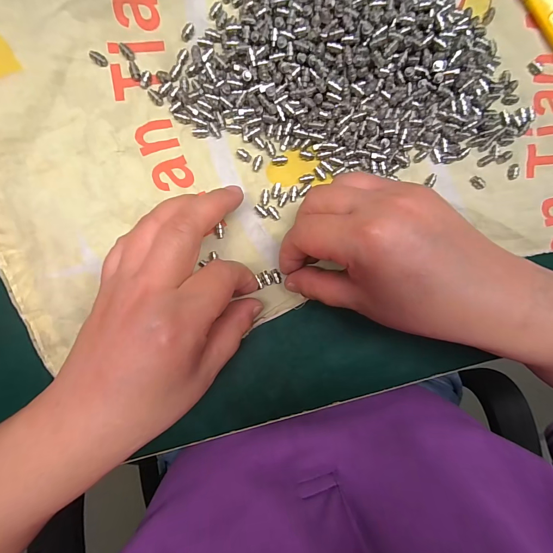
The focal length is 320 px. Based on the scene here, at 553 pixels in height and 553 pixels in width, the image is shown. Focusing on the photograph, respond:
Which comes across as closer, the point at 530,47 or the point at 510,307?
the point at 510,307

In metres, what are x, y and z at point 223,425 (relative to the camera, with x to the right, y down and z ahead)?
(-0.036, 0.103, 0.222)

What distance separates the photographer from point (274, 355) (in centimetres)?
22.2

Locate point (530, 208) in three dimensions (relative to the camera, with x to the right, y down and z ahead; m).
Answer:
(0.178, -0.047, 0.225)

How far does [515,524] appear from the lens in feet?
0.57

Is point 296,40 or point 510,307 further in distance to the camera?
point 296,40

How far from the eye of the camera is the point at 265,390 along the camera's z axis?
0.730ft

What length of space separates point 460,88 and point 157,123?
0.20 m

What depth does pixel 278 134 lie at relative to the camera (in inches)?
8.33

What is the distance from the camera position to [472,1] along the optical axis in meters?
0.22

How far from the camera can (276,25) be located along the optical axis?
0.20 m

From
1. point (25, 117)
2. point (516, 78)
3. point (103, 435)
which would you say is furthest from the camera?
point (516, 78)

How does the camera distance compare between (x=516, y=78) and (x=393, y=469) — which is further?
(x=516, y=78)

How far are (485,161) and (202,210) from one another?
7.83 inches

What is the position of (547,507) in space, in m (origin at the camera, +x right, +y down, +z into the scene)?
(0.150, 0.128, 0.178)

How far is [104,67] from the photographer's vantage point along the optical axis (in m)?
0.20

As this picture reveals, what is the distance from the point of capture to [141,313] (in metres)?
0.15

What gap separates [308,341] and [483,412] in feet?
1.09

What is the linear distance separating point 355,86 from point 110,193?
0.17m

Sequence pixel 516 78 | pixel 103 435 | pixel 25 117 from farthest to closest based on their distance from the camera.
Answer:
pixel 516 78 > pixel 25 117 > pixel 103 435

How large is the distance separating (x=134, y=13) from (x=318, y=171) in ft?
0.49

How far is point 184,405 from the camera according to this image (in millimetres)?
167

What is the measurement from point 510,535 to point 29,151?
349 mm
